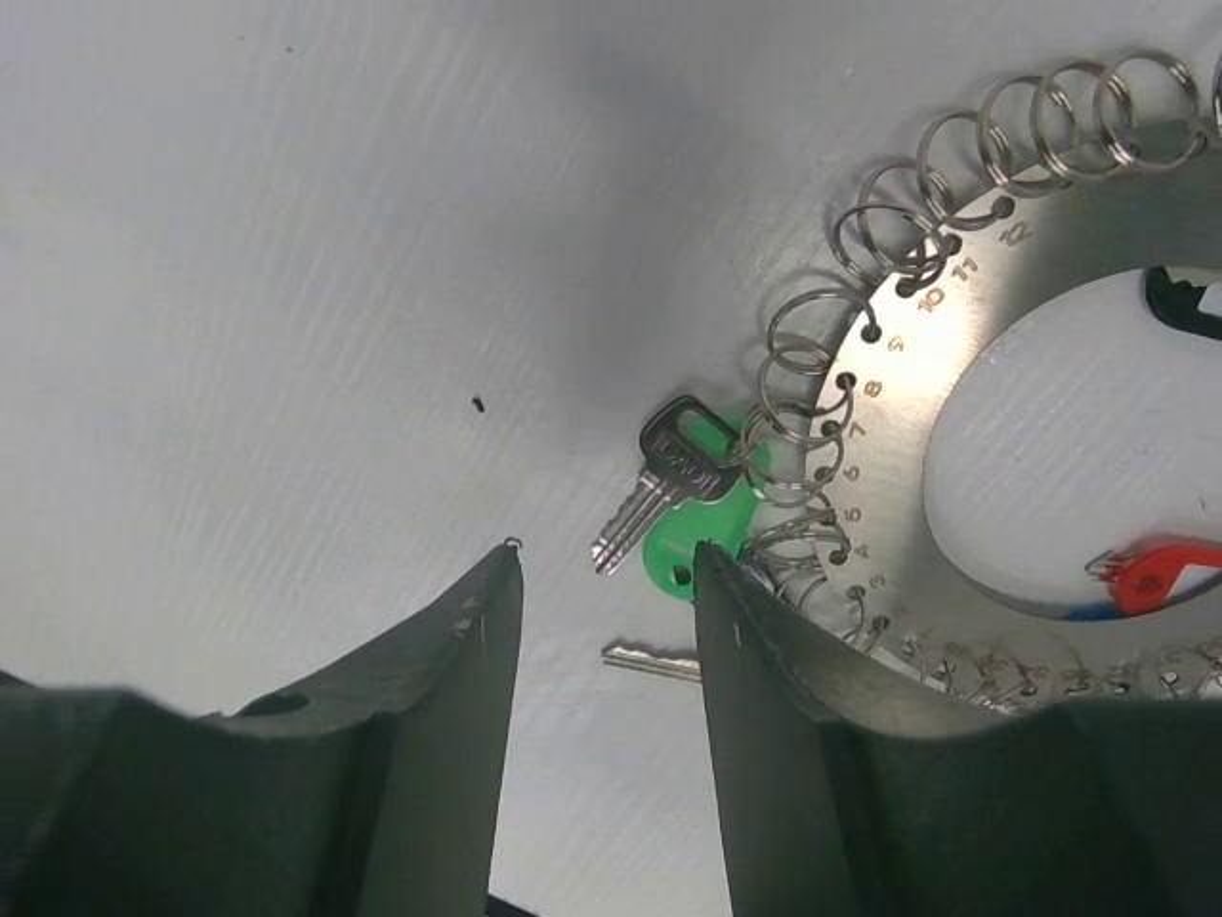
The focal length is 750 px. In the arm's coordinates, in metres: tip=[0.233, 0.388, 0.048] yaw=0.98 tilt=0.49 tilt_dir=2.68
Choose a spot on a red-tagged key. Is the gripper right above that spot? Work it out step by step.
Red-tagged key: at (1142, 574)
Spot straight below the gripper: (617, 489)
Gap right in the picture: about 0.128 m
Gap up in the picture: about -0.020 m
Picture right, in the arm's axes = (cos(yaw), sin(yaw)) = (cos(0.98), sin(0.98)) = (0.557, 0.830)
Picture up, in the arm's axes = (-sin(yaw), cos(yaw)) = (-0.830, 0.557)
Move = gap right * picture right + gap up * picture up = 0.128 * (0.557, 0.830) + (-0.020) * (-0.830, 0.557) = (0.088, 0.095) m
Target = tip + move = (0.233, 0.388) + (0.088, 0.095) = (0.321, 0.483) m
Length of the move = sqrt(0.088^2 + 0.095^2) = 0.129 m
Lined up (within 0.02 m)? 0.129 >= 0.02, so no
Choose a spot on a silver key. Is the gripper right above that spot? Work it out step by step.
Silver key: at (680, 472)
Spot straight below the gripper: (617, 489)
Gap right in the picture: about 0.015 m
Gap up in the picture: about 0.005 m
Picture right, in the arm's axes = (cos(yaw), sin(yaw)) = (cos(0.98), sin(0.98)) = (0.557, 0.830)
Picture up, in the arm's axes = (-sin(yaw), cos(yaw)) = (-0.830, 0.557)
Move = gap right * picture right + gap up * picture up = 0.015 * (0.557, 0.830) + 0.005 * (-0.830, 0.557) = (0.004, 0.015) m
Target = tip + move = (0.233, 0.388) + (0.004, 0.015) = (0.237, 0.403) m
Length of the move = sqrt(0.004^2 + 0.015^2) = 0.016 m
Lined up (within 0.02 m)? 0.016 < 0.02, so yes
